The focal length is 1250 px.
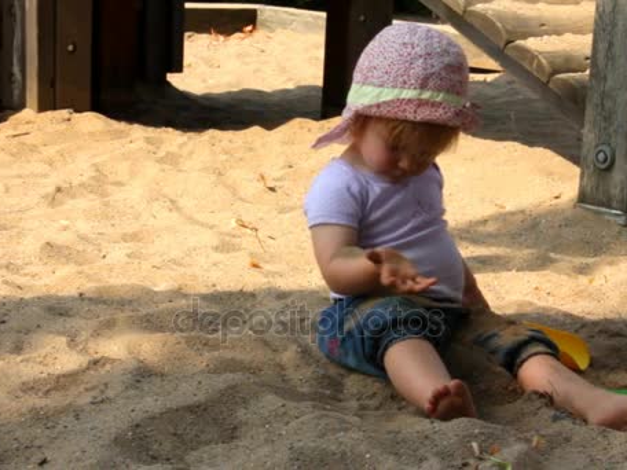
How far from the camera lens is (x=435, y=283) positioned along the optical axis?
272 centimetres

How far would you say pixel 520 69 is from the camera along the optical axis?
5.20 m

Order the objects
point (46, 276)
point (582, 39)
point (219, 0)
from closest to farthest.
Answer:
1. point (46, 276)
2. point (582, 39)
3. point (219, 0)

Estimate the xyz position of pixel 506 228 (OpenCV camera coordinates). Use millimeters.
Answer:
(695, -22, 4511)

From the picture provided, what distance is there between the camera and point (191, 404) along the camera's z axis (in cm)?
259

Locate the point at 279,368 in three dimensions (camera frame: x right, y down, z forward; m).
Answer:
(-0.08, 0.32, 2.98)

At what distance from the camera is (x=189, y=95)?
7.33m

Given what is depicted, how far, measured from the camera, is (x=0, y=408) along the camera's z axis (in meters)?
2.58

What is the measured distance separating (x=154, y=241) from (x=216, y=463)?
1940mm

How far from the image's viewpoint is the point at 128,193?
15.6 feet

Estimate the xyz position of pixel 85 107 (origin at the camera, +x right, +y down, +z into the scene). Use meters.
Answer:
(-1.08, -0.61, 5.97)

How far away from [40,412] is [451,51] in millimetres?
1201

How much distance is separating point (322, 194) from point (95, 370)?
0.65 metres

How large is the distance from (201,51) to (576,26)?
4.26 m

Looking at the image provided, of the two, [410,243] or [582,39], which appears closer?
[410,243]

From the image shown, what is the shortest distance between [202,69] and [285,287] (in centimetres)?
502

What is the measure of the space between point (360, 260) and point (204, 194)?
2200mm

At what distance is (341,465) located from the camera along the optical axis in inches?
89.4

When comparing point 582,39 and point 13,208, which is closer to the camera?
point 13,208

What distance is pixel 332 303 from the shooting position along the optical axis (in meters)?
3.23

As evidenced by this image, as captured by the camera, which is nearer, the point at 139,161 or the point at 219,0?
the point at 139,161

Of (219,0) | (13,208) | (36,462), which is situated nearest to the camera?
(36,462)

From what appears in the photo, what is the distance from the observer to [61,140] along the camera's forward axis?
5.54 metres
